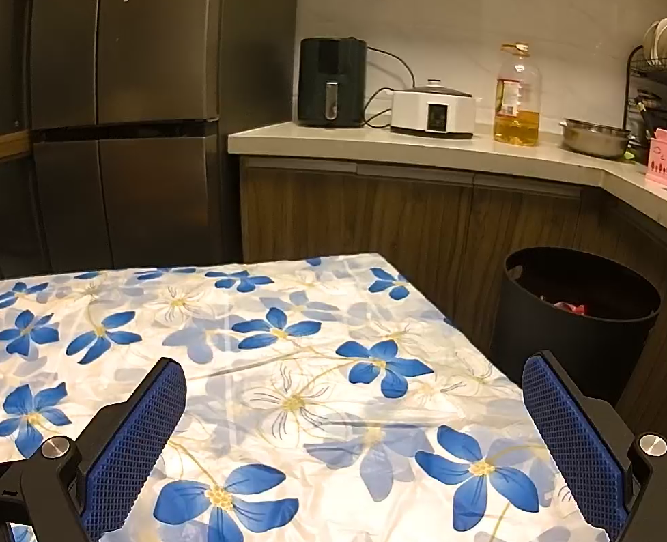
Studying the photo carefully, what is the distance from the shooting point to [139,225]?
1058 millimetres

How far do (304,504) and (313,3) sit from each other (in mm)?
1590

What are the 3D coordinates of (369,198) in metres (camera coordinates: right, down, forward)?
(0.089, -0.182, 1.038)

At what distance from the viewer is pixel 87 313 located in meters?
0.466

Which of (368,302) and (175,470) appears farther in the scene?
(368,302)

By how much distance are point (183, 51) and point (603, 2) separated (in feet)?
4.912

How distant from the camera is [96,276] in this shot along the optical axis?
58.5 centimetres

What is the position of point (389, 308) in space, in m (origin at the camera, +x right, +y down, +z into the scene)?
(0.076, 0.051, 0.566)

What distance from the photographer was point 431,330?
0.511 metres

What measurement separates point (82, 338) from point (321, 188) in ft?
2.444

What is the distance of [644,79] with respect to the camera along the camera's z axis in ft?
3.744

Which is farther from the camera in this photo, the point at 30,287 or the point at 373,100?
the point at 373,100

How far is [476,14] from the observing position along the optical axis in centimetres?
124.2

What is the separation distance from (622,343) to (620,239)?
22.11 inches

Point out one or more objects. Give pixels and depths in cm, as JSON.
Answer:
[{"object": "flowered tablecloth", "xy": [257, 391], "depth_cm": 37.3}, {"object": "grey fridge", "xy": [155, 50], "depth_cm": 85.1}, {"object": "bin", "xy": [580, 318], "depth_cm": 37.7}]

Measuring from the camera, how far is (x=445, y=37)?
4.273 feet

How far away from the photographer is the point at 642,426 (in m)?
0.589
